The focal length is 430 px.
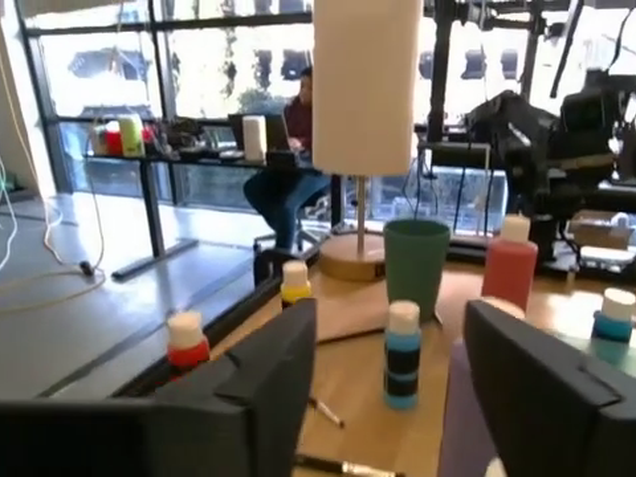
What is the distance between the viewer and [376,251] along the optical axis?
0.713 m

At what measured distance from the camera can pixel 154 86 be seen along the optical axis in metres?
4.108

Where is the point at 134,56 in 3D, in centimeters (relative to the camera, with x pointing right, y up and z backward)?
(-168.4, 168.2, -408.6)

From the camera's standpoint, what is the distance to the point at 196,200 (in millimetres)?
4331

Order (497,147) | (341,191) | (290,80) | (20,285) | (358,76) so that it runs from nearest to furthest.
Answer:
(358,76), (497,147), (341,191), (20,285), (290,80)

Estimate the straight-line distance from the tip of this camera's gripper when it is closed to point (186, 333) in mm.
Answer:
295

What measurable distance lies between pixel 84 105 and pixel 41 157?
70.1 cm

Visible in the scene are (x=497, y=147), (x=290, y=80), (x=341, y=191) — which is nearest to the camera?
(x=497, y=147)

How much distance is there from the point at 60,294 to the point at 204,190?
74.17 inches

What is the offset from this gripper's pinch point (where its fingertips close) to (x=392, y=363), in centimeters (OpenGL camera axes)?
(5.1, -9.4, -27.9)

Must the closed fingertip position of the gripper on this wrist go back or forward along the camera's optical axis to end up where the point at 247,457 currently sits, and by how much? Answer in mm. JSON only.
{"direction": "back", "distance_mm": 49}

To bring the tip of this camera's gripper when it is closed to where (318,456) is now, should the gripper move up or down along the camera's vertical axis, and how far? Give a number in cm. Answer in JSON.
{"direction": "down", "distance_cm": 15.9}

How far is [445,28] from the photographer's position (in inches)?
44.64

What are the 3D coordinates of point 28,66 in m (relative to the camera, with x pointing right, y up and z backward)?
(-2.817, 1.676, -4.392)

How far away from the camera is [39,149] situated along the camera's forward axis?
4.529 m

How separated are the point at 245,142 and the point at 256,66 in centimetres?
175.0

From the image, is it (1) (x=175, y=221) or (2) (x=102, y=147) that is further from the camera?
(1) (x=175, y=221)

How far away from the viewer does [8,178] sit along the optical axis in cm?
459.8

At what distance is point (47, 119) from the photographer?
4583mm

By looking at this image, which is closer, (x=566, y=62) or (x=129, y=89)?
(x=566, y=62)

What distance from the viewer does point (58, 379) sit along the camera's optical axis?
1849 mm

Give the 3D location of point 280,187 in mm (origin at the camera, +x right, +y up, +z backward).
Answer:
(-217, 302, -2574)

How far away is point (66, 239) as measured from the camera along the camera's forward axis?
11.496 feet

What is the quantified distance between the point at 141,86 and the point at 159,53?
1.244ft

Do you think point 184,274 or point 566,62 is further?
point 184,274

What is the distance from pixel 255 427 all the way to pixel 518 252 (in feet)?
1.335

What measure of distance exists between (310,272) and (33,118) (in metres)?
4.851
